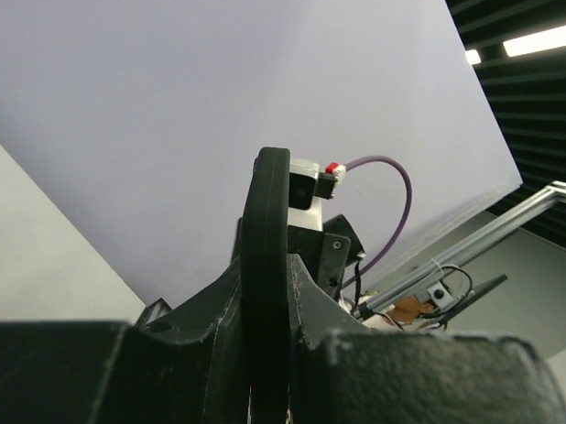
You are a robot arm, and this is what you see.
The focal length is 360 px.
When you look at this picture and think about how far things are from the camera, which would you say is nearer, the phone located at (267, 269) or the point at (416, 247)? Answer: the phone located at (267, 269)
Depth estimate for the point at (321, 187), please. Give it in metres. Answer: about 0.323 m
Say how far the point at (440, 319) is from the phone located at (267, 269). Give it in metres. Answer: about 0.746 m
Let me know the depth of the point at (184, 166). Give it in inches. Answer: about 31.5 in
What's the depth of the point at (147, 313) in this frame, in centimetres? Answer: about 79.4 cm
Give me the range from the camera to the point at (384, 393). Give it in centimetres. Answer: about 3.0 cm
